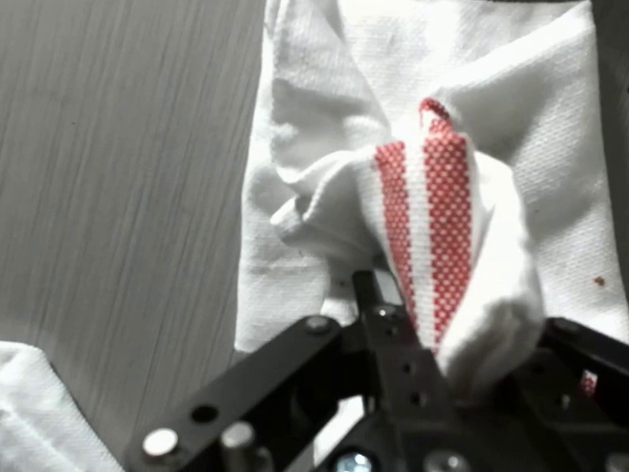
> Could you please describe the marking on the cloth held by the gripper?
The cloth has red woven stripes on a white background.
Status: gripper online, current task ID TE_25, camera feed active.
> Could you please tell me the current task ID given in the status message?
The current task ID is TE_25.
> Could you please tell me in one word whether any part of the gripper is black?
Yes
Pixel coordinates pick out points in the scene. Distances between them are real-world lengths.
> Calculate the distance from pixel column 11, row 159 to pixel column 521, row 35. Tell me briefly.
Estimated: 0.207 meters.
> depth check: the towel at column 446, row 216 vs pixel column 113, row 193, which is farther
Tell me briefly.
Looks like pixel column 113, row 193.
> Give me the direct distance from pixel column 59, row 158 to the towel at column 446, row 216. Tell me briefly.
Around 0.163 meters, point to point.
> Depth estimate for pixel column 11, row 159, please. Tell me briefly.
Maybe 0.202 meters.
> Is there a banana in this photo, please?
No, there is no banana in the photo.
